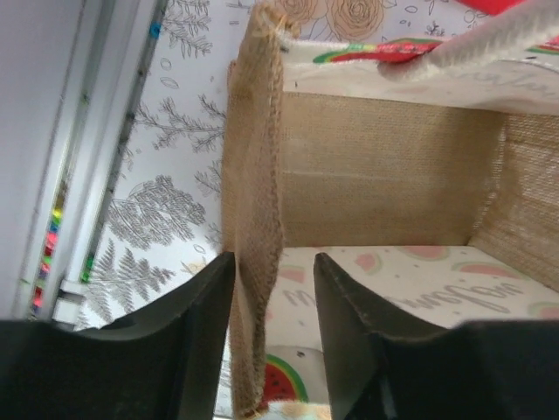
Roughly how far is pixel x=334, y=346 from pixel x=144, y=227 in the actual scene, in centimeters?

The distance is about 19.8 centimeters.

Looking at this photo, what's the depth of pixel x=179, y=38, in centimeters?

21.4 centimeters, roughly.

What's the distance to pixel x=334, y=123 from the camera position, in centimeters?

It's 24.5 centimeters away.

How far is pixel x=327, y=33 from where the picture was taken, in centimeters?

It's roughly 22.7 centimeters from the lens.

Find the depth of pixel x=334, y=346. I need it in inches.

3.6 inches from the camera.

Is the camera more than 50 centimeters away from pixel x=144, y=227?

No

